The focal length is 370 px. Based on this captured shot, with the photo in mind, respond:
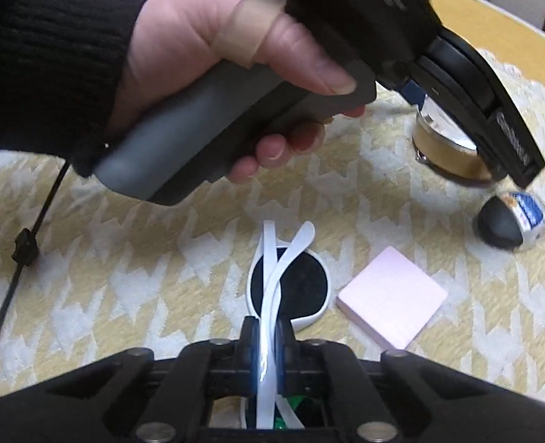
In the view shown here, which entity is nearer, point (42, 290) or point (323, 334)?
point (323, 334)

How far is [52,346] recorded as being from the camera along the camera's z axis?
17.4 centimetres

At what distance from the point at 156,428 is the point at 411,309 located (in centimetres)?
14.3

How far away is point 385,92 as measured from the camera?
0.945 ft

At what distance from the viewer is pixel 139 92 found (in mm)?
131

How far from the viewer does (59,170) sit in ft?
0.829

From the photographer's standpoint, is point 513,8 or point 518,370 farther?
point 513,8

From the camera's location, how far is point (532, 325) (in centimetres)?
16.7

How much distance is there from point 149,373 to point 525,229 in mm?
211

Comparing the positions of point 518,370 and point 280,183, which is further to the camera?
point 280,183

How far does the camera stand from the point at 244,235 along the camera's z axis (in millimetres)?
212

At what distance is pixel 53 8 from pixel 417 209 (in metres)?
0.215

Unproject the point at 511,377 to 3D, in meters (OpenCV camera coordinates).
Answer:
(0.123, 0.078, 0.152)

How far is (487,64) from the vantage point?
4.41 inches

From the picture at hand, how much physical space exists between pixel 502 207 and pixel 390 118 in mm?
110

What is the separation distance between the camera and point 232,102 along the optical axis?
5.42 inches

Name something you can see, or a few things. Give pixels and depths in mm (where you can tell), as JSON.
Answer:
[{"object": "blue-and-white label", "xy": [531, 213], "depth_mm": 191}, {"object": "sunglasses", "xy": [291, 282]}]

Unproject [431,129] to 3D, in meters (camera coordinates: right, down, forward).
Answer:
(0.103, -0.060, 0.223)
